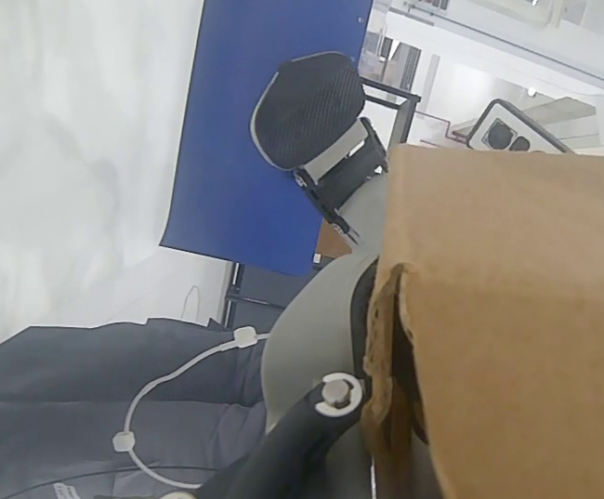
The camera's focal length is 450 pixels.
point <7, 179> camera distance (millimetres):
277
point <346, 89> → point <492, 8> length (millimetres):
6077
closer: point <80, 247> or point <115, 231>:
point <80, 247>
